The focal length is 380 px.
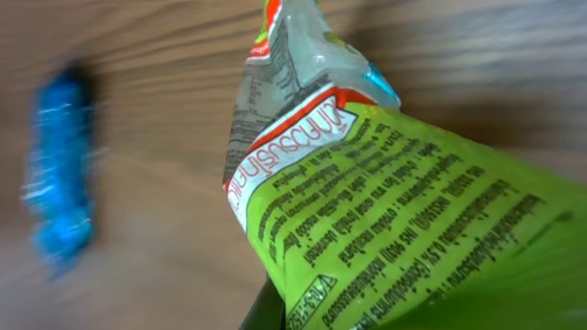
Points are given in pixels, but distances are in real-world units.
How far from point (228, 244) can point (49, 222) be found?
0.611 ft

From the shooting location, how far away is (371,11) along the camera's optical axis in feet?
0.65

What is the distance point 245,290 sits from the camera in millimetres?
282

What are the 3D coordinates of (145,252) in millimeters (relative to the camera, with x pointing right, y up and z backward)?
(-131, -77, -340)

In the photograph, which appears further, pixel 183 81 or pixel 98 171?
pixel 98 171

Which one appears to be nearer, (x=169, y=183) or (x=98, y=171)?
(x=169, y=183)

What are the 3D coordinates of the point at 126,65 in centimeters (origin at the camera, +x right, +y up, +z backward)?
(-13.7, 8.2, -31.1)

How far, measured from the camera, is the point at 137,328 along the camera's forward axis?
1.202 feet

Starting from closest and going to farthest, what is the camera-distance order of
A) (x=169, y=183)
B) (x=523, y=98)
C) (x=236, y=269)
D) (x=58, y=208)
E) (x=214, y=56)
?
1. (x=523, y=98)
2. (x=214, y=56)
3. (x=236, y=269)
4. (x=169, y=183)
5. (x=58, y=208)

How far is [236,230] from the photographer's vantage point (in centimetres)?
27.7

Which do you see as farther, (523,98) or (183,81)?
(183,81)

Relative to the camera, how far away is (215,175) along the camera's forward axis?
0.915 ft

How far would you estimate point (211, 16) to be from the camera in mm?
256

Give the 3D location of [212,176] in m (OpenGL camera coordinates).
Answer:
(-0.059, -0.008, -0.280)

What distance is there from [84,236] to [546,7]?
395mm

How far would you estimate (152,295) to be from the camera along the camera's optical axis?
1.132 feet

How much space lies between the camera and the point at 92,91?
0.34m

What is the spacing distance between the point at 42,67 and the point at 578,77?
0.44 metres

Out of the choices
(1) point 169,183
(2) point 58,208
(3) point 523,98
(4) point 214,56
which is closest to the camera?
(3) point 523,98

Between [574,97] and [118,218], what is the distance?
352 mm

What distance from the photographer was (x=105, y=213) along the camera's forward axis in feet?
1.19

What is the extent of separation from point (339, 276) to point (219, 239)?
0.759 ft

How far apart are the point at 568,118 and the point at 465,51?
5.4 cm
